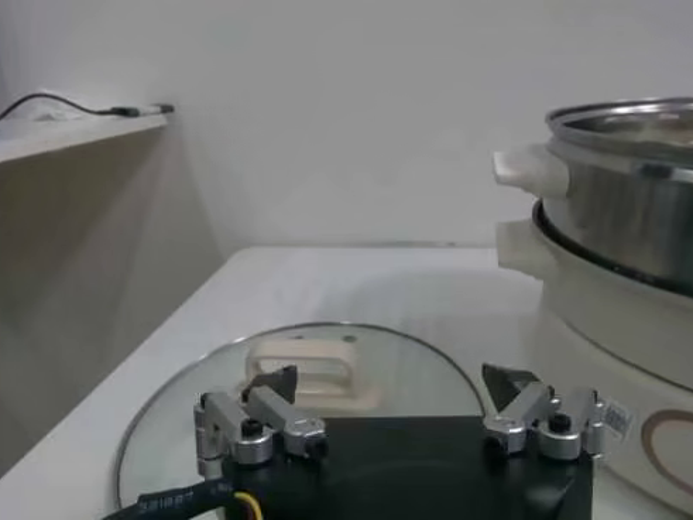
Operator: quick q: the point at column 474, row 386 farther from cam than the point at column 275, row 324?
Robot: no
Operator: the point at column 287, row 117 further than 0.3 m from cam
Robot: yes
Operator: Which one's further back, the point at column 51, row 142 or the point at column 116, row 178?
Robot: point at column 116, row 178
Operator: Am I right that the point at column 51, row 232 is closer to the camera than the point at column 618, row 349, or not?
Robot: no
Operator: Q: distance between the point at column 51, row 142 and the point at column 474, row 386? (Unit: metres) Number only.
Robot: 0.501
